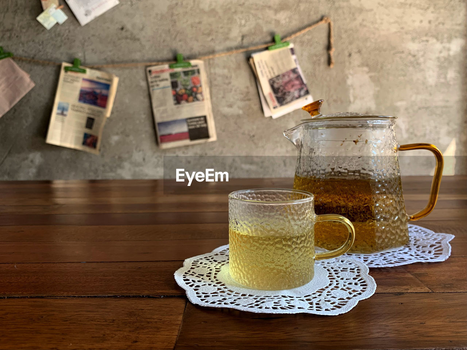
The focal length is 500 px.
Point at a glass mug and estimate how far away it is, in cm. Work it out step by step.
Position in the image: (276, 238)
Opposite edges: (229, 237), (353, 239)
Size in pixels = sqrt((353 - 229)^2 + (239 - 237)^2) = 124 px
Actual size: about 10.2 cm
Distance from the camera = focal length * actual size / size in pixels = 500 * 10.2 / 124 = 41.1 cm
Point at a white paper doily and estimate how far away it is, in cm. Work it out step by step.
Position in the image: (304, 299)
Opposite edges: (177, 282), (373, 291)
Size in pixels = sqrt((373 - 177)^2 + (291 - 282)^2) = 196 px
Actual size: about 15.9 cm
Distance from the camera = focal length * actual size / size in pixels = 500 * 15.9 / 196 = 40.6 cm
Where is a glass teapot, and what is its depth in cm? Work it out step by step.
Position in the image: (356, 177)
Opposite edges: (309, 105), (400, 245)
Size in pixels = sqrt((400 - 309)^2 + (245 - 105)^2) = 167 px
Actual size: about 16.4 cm
Distance from the camera = focal length * actual size / size in pixels = 500 * 16.4 / 167 = 49.1 cm
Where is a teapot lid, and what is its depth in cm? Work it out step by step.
Position in the image: (320, 116)
Opposite edges: (301, 108), (395, 118)
Size in pixels = sqrt((395 - 301)^2 + (118 - 108)^2) = 95 px
Actual size: about 9.6 cm
Distance from the camera = focal length * actual size / size in pixels = 500 * 9.6 / 95 = 50.5 cm
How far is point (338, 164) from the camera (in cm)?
48.8
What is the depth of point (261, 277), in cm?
40.6
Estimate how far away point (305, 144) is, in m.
0.519
